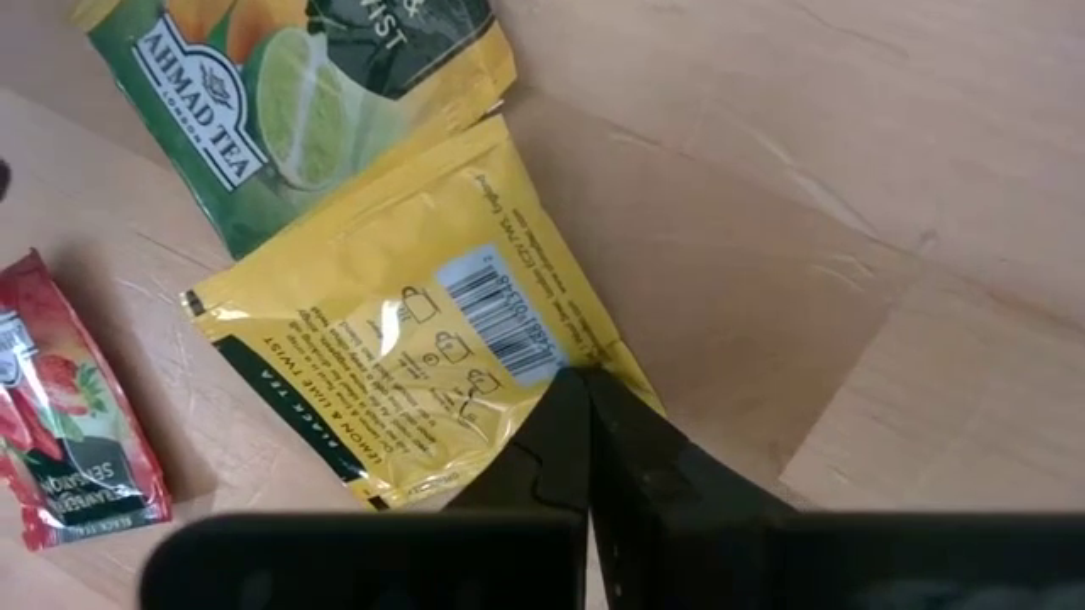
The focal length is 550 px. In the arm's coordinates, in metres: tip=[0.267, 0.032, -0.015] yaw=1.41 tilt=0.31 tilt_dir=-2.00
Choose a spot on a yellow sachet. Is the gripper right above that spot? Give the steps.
Yellow sachet: at (399, 354)
Where the gripper would land: (593, 395)
Offset right in the picture ≈ -0.036 m
Offset up in the picture ≈ 0.008 m
Picture right, in the arm's axes = (cos(yaw), sin(yaw)) = (cos(1.41), sin(1.41)) = (0.160, 0.987)
Picture up, in the arm's axes = (-sin(yaw), cos(yaw)) = (-0.987, 0.160)
Move = offset right · picture right + offset up · picture up = -0.036 · (0.160, 0.987) + 0.008 · (-0.987, 0.160) = (-0.014, -0.034) m
Goal = tip + move = (0.267, 0.032) + (-0.014, -0.034) = (0.253, -0.002) m
Distance to move = √((-0.014)² + (-0.034)²) = 0.037 m
Lined up (within 0.02 m)? 0.037 ≥ 0.02, so no
